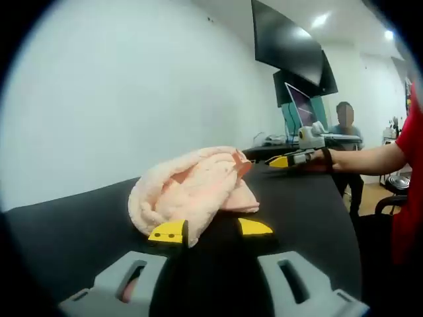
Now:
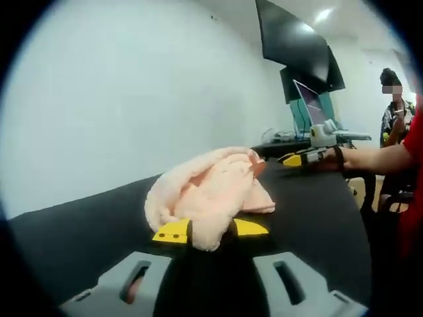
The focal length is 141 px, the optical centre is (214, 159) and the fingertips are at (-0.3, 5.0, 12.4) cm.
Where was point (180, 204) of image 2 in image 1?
[162, 200]
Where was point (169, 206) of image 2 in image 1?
[151, 201]
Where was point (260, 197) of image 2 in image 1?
[243, 197]
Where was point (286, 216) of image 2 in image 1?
[272, 216]
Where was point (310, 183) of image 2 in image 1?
[298, 184]
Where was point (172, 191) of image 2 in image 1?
[155, 187]
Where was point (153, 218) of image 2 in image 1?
[135, 213]
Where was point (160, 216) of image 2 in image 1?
[142, 210]
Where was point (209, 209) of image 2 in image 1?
[190, 206]
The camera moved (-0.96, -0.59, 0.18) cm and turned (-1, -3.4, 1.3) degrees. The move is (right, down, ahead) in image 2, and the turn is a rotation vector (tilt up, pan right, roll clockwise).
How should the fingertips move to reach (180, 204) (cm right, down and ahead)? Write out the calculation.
Same point in image 1: (162, 200)
Lens distortion: small
Corrected for the turn = (162, 200) rotated by (1, 3.4, -1.3) degrees = (172, 198)
Shift in x = 172 - 180 = -8 px, too small to triangulate
Estimated depth: about 14.8 cm
Right of the camera: about -3.8 cm
Down from the camera: about 5.0 cm
Offset = (right, down, depth) - fingertips = (-3.8, 5.0, 14.8) - (-0.3, 5.0, 12.4) = (-3.5, 0.0, 2.4) cm
Would closing now pinch that exact spot? no
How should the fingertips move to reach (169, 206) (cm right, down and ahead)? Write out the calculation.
Same point in image 1: (151, 201)
Lens distortion: small
Corrected for the turn = (151, 201) rotated by (1, 3.4, -1.3) degrees = (162, 199)
Shift in x = 162 - 169 = -7 px, too small to triangulate
Estimated depth: about 14.5 cm
Right of the camera: about -5.1 cm
Down from the camera: about 5.2 cm
Offset = (right, down, depth) - fingertips = (-5.1, 5.2, 14.5) - (-0.3, 5.0, 12.4) = (-4.8, 0.2, 2.1) cm
Would closing now pinch that exact spot? no
